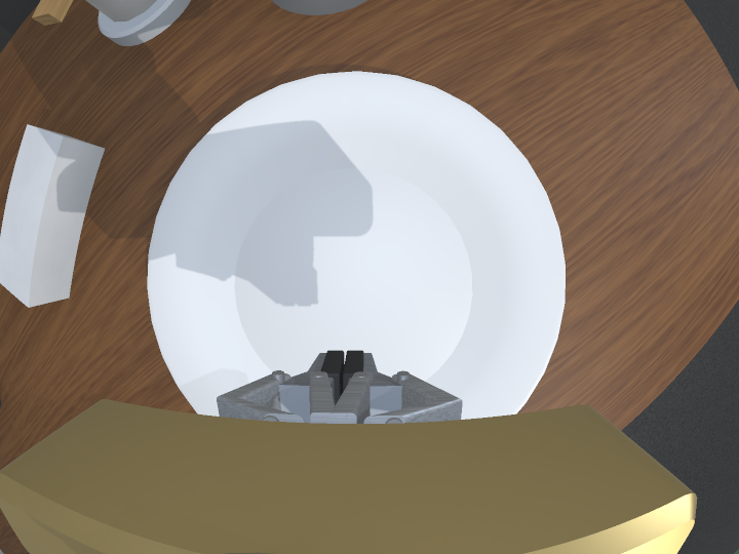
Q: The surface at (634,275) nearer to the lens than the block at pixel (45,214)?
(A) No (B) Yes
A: (A) No
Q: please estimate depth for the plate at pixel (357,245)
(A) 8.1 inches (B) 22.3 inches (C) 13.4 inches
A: (A) 8.1 inches
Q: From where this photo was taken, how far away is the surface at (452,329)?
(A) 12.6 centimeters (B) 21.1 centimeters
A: (B) 21.1 centimeters
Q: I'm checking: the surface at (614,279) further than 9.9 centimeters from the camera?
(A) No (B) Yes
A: (B) Yes
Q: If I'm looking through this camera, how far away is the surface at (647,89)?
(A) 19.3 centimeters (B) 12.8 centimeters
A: (A) 19.3 centimeters
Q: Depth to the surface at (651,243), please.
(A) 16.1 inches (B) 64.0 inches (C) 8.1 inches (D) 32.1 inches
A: (C) 8.1 inches
